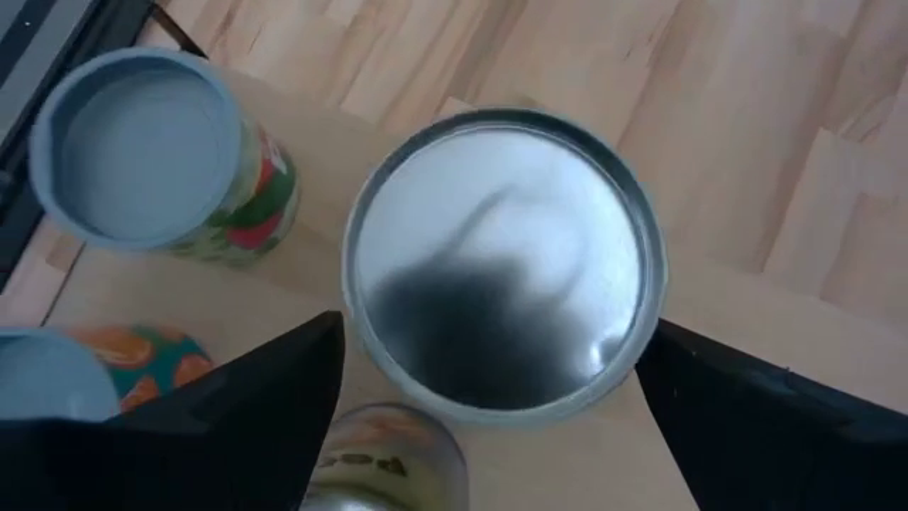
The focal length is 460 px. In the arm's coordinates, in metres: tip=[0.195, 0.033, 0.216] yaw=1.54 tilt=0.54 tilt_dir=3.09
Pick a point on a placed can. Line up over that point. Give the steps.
Placed can: pixel (500, 263)
Spot straight below the gripper: (499, 339)
Gap right in the image ≈ -0.002 m
Gap up in the image ≈ 0.015 m
Image right, in the arm's axes = (cos(yaw), sin(yaw)) = (cos(1.54), sin(1.54)) = (0.031, 1.000)
Image up, in the arm's axes = (-sin(yaw), cos(yaw)) = (-1.000, 0.031)
Move = gap right × image right + gap up × image up = -0.002 × (0.031, 1.000) + 0.015 × (-1.000, 0.031) = (-0.015, -0.002) m
Target = tip + move = (0.195, 0.033) + (-0.015, -0.002) = (0.180, 0.031) m
Length of the move = √((-0.015)² + (-0.002)²) = 0.015 m
Lined up before the move (within 0.02 m)? 0.015 < 0.02, so yes
